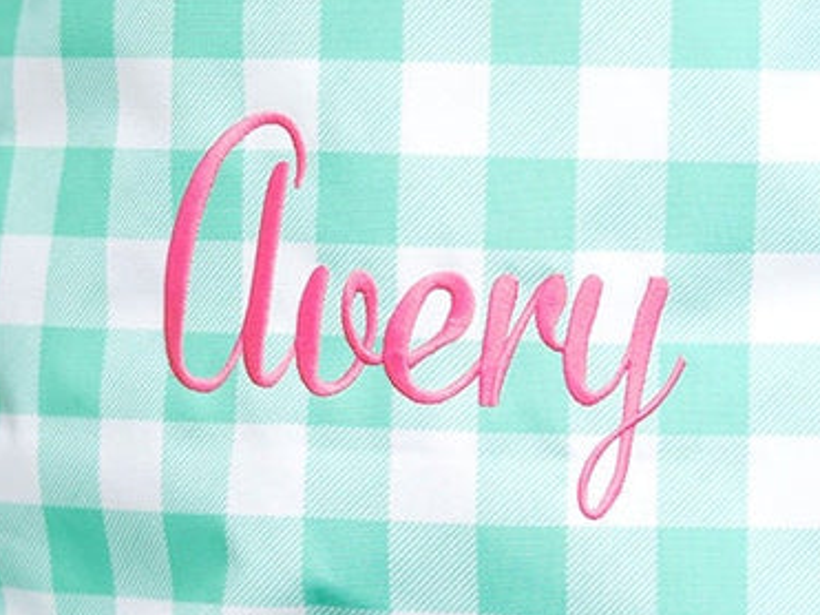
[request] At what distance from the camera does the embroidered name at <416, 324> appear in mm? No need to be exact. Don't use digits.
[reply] Nine hundred ninety-four millimetres
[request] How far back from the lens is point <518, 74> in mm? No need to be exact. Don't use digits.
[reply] Nine hundred ninety-one millimetres
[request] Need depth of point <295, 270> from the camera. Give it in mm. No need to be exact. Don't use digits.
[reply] One thousand seven millimetres
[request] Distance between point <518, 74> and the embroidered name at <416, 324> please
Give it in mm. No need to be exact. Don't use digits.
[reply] Sixty millimetres
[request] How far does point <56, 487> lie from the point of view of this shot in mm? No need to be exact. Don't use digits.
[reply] One thousand thirty-one millimetres
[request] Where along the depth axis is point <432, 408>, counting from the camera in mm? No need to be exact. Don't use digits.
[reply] Nine hundred ninety-one millimetres
